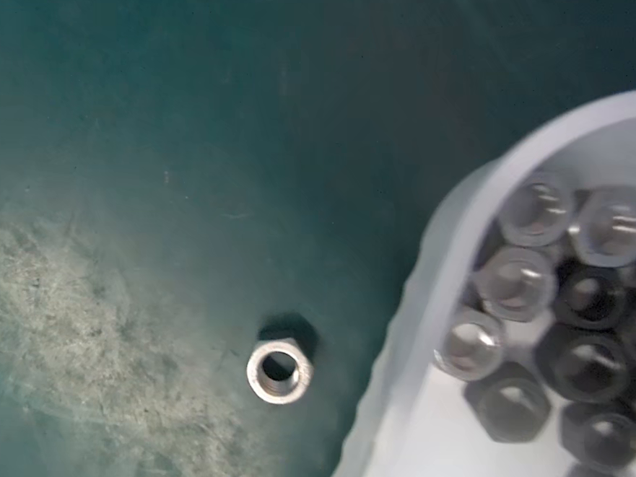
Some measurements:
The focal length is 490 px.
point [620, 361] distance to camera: 8 inches
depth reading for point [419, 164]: 8 inches
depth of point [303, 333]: 8 inches
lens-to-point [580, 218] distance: 8 inches
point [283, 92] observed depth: 7 inches
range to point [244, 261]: 8 inches
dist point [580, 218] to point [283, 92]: 4 inches
